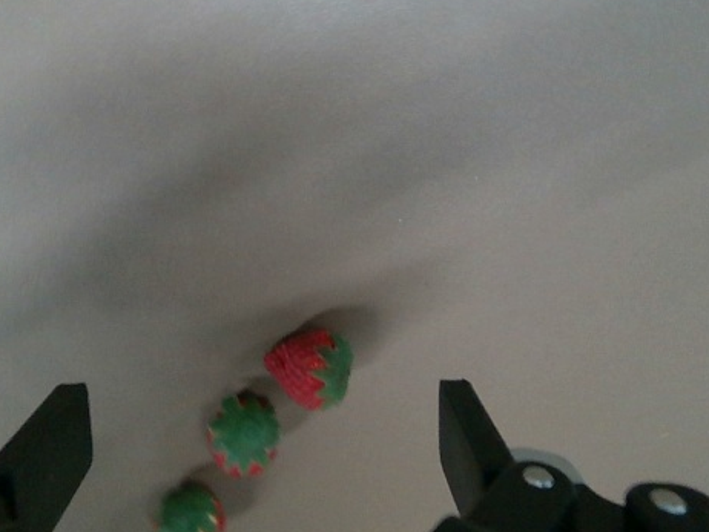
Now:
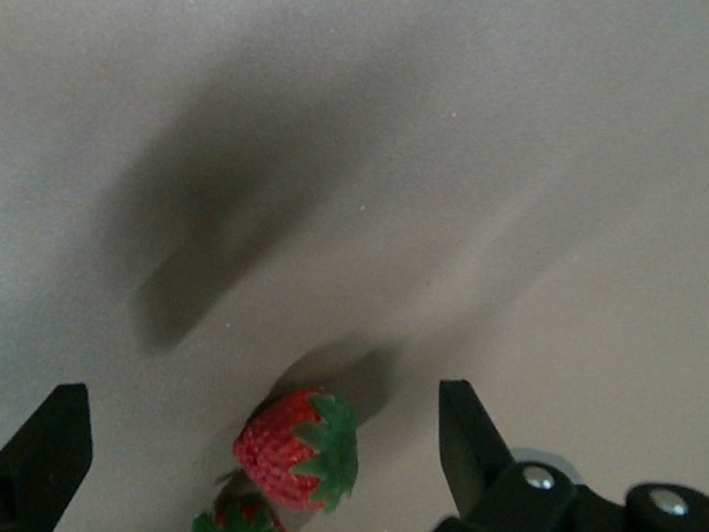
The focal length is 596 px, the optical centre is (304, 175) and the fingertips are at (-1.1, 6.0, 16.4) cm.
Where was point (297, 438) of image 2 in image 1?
[318, 354]
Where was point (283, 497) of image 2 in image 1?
[297, 391]
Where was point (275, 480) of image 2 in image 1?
[295, 378]
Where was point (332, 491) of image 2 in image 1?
[330, 395]
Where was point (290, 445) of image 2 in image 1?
[312, 357]
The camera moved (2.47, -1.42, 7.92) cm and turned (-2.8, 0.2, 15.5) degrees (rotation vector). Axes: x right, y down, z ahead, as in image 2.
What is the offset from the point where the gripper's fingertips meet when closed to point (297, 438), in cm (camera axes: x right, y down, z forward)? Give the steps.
Match in image 1: (318, 354)
Lens distortion: small
Without the rotation = (318, 354) rotated by (2.8, -0.2, -15.5) degrees = (359, 313)
Shift in y = 313 - 438 = -125 px
Pixels from centre = 313 - 175 = 138 px
Depth = (focal length · move down - pixels from centre · move ahead) / shift = (596 · (-1.42) - 138 · 7.92) / (-125) = (-846.32 - 1092.96) / (-125) = -1939.28 / (-125) = 15.5 cm
Right of the camera = (x - centre x) · depth / focal length = (297 - 304) · 15.5 / 596 = -0.2 cm
Down from the camera = (y - centre y) · depth / focal length = (438 - 175) · 15.5 / 596 = 6.8 cm
From the fingertips = (right, down, depth) - fingertips = (-0.2, 6.8, 15.5) - (-1.1, 6.0, 16.4) = (0.9, 0.8, -0.9) cm
Would the fingertips close on that exact spot? yes
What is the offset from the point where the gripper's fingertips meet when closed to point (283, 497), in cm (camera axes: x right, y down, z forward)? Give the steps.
Match in image 1: (297, 391)
Lens distortion: small
Without the rotation = (297, 391) rotated by (2.8, -0.2, -15.5) degrees = (348, 353)
Shift in y = 353 - 497 = -144 px
Pixels from centre = 353 - 175 = 178 px
Depth = (focal length · move down - pixels from centre · move ahead) / shift = (596 · (-1.42) - 178 · 7.92) / (-144) = (-846.32 - 1409.76) / (-144) = -2256.08 / (-144) = 15.7 cm
Right of the camera = (x - centre x) · depth / focal length = (283 - 304) · 15.7 / 596 = -0.6 cm
Down from the camera = (y - centre y) · depth / focal length = (497 - 175) · 15.7 / 596 = 8.5 cm
From the fingertips = (right, down, depth) - fingertips = (-0.6, 8.5, 15.7) - (-1.1, 6.0, 16.4) = (0.5, 2.5, -0.7) cm
Would the fingertips close on that exact spot? no
